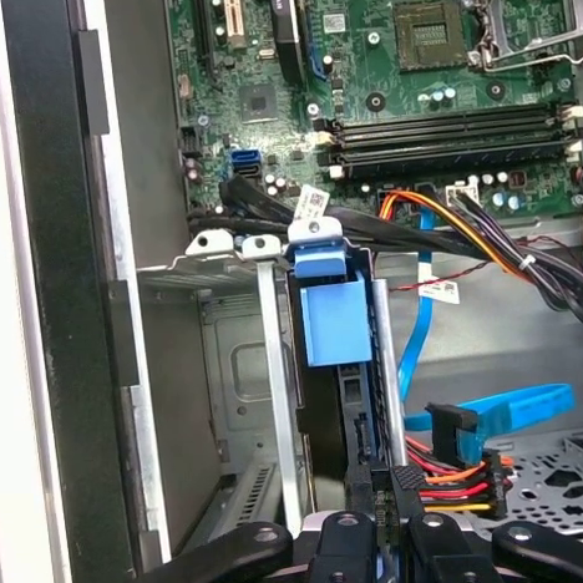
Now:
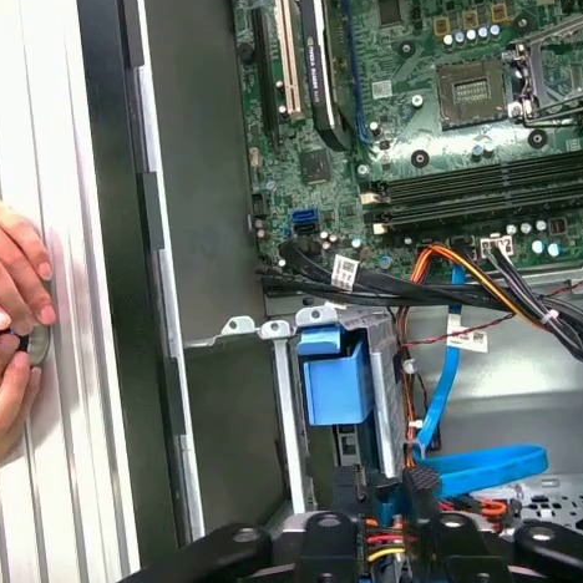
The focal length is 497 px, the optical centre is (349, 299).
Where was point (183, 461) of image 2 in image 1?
[135, 421]
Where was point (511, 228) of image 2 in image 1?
[473, 178]
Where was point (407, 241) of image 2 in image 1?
[365, 188]
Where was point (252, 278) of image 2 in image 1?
[183, 225]
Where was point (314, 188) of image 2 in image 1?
[255, 127]
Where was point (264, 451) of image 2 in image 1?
[200, 430]
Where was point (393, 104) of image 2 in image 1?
[346, 40]
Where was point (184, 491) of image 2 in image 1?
[137, 460]
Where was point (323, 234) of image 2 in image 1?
[268, 178]
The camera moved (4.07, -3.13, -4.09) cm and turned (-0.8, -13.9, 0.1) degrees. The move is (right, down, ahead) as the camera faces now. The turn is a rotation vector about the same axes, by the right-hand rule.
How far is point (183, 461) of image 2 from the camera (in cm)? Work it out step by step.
Match in image 1: (135, 421)
Lens distortion: small
Corrected for the turn = (135, 421) rotated by (0.8, 13.9, -0.1) degrees = (267, 406)
Shift in x = 267 - 183 = 84 px
Pixels from centre = 267 - 349 = -82 px
Depth = (focal length * move right - pixels from centre * move ahead) / shift = (497 * 4.07 - (-82) * (-4.09)) / 84 = (2022.79 - 335.38) / 84 = 1687.41 / 84 = 20.1 cm
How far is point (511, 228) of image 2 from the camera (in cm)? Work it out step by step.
Match in image 1: (473, 178)
Lens distortion: small
Corrected for the turn = (473, 178) rotated by (0.8, 13.9, -0.1) degrees = (613, 158)
Shift in x = 613 - 511 = 102 px
Pixels from centre = 613 - 349 = 264 px
Depth = (focal length * move right - pixels from centre * move ahead) / shift = (497 * 4.07 - 264 * (-4.09)) / 102 = (2022.79 - (-1079.76)) / 102 = 3102.55 / 102 = 30.4 cm
